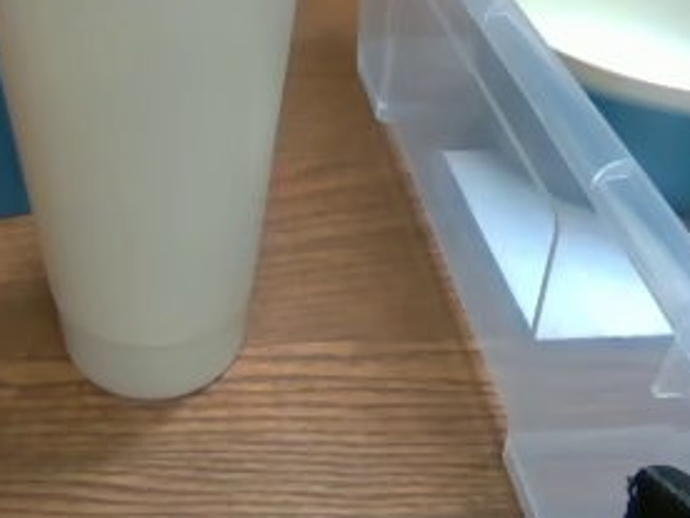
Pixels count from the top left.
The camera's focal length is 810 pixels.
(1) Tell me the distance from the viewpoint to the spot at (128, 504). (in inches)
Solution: 10.1 inches
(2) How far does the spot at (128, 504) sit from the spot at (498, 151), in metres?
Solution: 0.164 metres
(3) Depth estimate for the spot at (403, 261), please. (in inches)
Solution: 14.0 inches
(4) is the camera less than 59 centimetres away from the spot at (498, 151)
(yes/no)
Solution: yes
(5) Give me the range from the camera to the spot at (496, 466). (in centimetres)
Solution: 28.7 centimetres
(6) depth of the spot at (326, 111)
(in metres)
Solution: 0.439 metres
